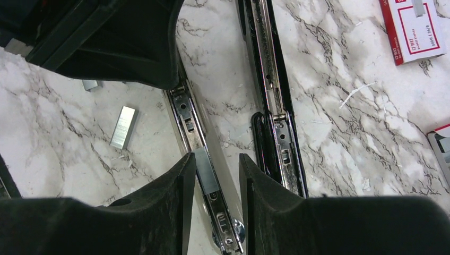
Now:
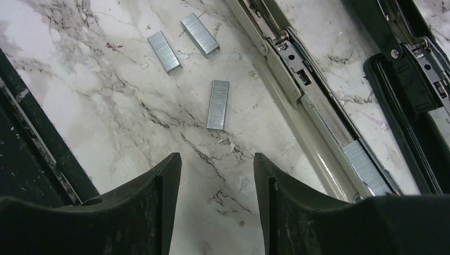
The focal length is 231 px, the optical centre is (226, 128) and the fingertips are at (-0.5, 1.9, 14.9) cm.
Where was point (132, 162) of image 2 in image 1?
[46, 159]
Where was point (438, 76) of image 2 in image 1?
[289, 145]
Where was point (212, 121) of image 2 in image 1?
[115, 140]
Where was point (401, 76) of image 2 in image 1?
[268, 137]
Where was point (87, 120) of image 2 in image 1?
[12, 116]
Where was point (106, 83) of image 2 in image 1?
[34, 86]
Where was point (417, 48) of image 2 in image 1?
[280, 119]
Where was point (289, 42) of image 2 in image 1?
[184, 93]
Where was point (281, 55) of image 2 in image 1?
[175, 103]
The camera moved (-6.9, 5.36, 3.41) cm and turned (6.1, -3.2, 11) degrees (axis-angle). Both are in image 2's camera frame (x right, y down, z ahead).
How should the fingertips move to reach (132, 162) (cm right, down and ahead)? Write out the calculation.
Same point in image 1: (46, 159)
Lens distortion: small
Corrected for the turn = (46, 159) rotated by (-6.1, 3.2, -11) degrees = (73, 215)
Shift in x = 73 - 132 = -59 px
Pixels from centre = 73 - 226 = -153 px
Depth = (focal length × move right - pixels from centre × move ahead) / shift = (231 × (-6.9) - (-153) × 3.41) / (-59) = (-1593.9 - (-521.73)) / (-59) = -1072.17 / (-59) = 18.2 cm
Right of the camera = (x - centre x) × depth / focal length = (132 - 226) × 18.2 / 231 = -7.4 cm
Down from the camera = (y - centre y) × depth / focal length = (162 - 128) × 18.2 / 231 = 2.7 cm
From the fingertips = (right, down, depth) - fingertips = (-7.4, 2.7, 18.2) - (-0.5, 1.9, 14.9) = (-6.9, 0.8, 3.3) cm
Would the fingertips close on that exact spot? no
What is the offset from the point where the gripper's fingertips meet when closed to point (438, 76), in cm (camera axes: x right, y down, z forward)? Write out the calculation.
Same point in image 1: (289, 145)
Lens distortion: small
Corrected for the turn = (289, 145) rotated by (-6.1, 3.2, -11) degrees = (308, 156)
Shift in x = 308 - 438 = -130 px
Pixels from centre = 308 - 226 = 82 px
Depth = (focal length × move right - pixels from centre × move ahead) / shift = (231 × (-6.9) - 82 × 3.41) / (-130) = (-1593.9 - 279.62) / (-130) = -1873.52 / (-130) = 14.4 cm
Right of the camera ≈ 13.4 cm
Down from the camera ≈ -3.3 cm
From the fingertips = (right, down, depth) - fingertips = (13.4, -3.3, 14.4) - (-0.5, 1.9, 14.9) = (13.9, -5.2, -0.5) cm
Would the fingertips close on that exact spot? no
